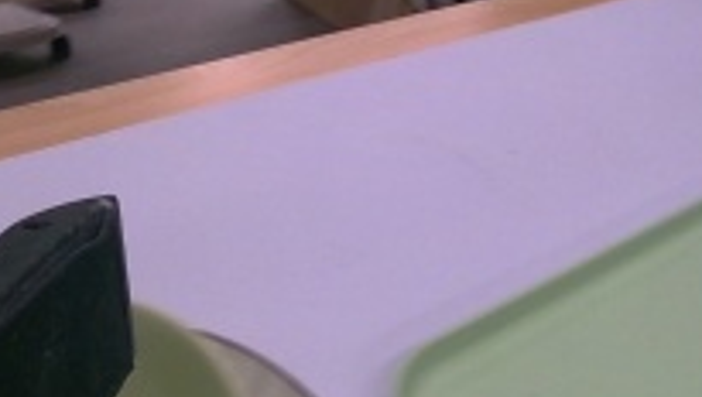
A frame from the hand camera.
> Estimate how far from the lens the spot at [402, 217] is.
Roughly 35.1 centimetres.
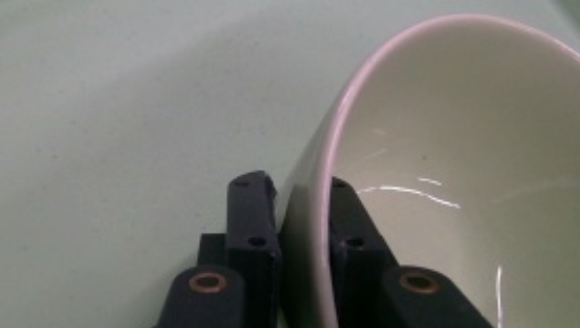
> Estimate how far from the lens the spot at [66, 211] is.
Roughly 11.0 centimetres.
